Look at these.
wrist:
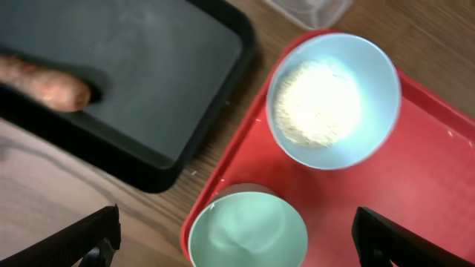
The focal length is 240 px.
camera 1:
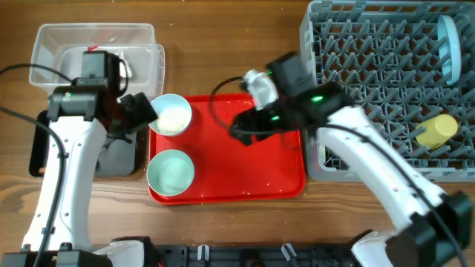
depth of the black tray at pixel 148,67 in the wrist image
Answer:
Roughly 0.240 m from the viewpoint.
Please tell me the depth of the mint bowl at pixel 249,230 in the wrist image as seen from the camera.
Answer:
The depth is 0.287 m.
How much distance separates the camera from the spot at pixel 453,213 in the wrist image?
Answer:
0.298 m, roughly.
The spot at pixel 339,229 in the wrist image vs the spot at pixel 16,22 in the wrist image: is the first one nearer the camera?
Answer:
Nope
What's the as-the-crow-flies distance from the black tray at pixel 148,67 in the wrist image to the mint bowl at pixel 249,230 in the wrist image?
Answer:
Roughly 0.214 m.
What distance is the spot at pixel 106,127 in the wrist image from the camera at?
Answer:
Looks like 0.251 m.
